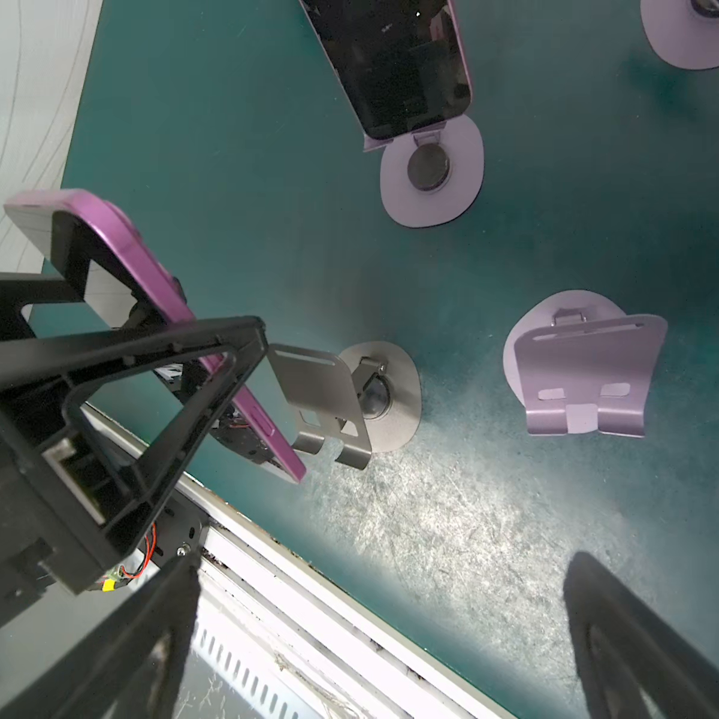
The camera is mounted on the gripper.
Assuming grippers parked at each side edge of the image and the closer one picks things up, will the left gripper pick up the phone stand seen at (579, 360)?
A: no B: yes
A: no
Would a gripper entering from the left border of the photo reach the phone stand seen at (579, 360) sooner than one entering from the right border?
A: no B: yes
A: no
